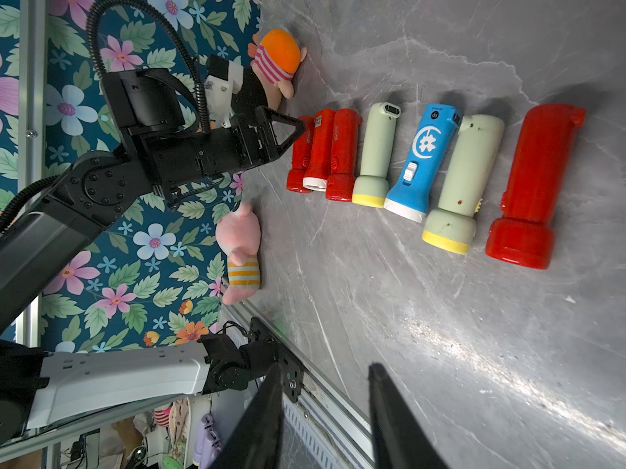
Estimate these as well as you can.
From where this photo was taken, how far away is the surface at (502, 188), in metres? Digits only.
0.248
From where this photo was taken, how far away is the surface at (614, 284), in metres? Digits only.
0.192
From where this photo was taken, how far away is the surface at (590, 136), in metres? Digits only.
0.202
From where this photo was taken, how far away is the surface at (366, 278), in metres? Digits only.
0.373
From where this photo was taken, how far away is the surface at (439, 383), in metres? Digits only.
0.293
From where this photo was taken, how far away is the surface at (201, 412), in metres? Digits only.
0.820
